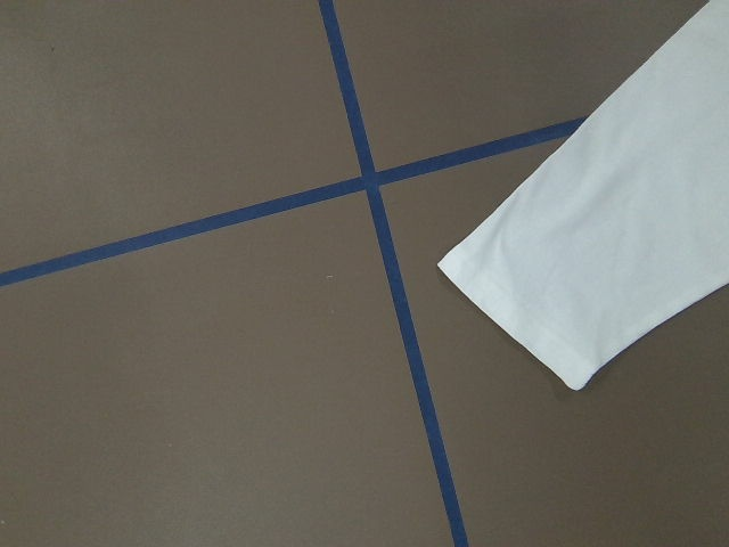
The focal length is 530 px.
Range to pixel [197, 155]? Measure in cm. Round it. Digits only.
39
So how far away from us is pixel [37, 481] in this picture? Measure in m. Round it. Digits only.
0.41
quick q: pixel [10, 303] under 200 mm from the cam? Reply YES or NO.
NO
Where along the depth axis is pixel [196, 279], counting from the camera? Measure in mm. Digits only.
394
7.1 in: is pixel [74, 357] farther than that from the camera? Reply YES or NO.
YES
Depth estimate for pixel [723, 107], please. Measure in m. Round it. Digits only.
0.37
